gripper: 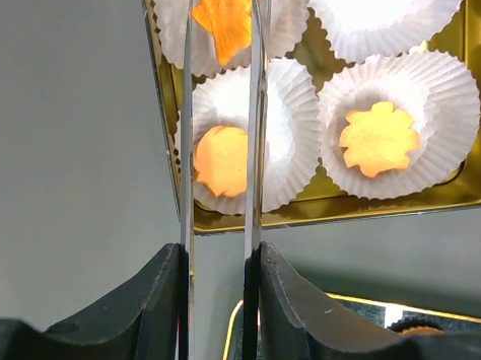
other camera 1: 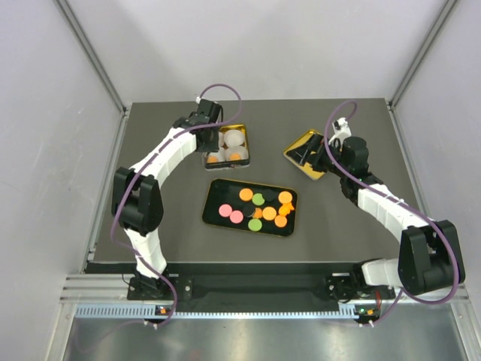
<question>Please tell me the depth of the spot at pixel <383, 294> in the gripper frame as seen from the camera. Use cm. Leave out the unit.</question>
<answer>27.5</answer>
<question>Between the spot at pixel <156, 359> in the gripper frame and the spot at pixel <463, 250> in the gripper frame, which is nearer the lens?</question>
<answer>spot at pixel <156, 359> in the gripper frame</answer>
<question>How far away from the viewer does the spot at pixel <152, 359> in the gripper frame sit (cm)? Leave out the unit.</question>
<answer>8.9</answer>
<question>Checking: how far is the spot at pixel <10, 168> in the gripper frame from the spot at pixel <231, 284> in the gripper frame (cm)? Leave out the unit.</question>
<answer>17.1</answer>
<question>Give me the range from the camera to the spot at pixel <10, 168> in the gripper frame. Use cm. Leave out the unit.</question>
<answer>26.0</answer>
